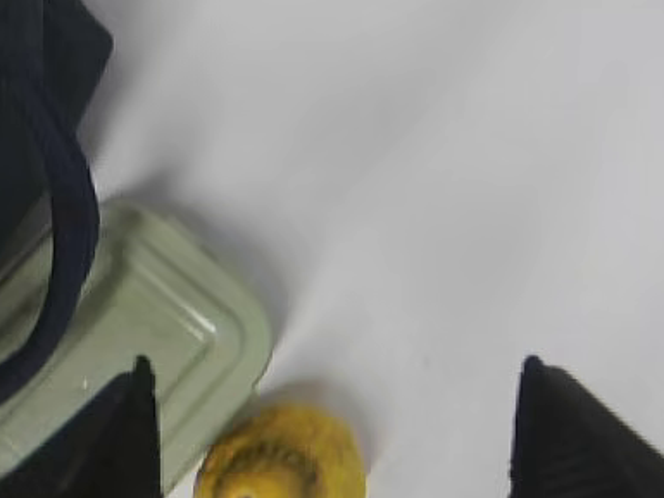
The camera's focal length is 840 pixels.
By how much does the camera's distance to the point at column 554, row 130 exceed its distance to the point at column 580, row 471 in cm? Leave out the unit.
35.1

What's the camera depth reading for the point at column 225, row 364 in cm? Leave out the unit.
34.6

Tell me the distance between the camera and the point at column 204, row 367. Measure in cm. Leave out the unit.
34.3

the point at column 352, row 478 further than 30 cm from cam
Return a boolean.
True

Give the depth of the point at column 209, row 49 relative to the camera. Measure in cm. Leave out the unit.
42.5

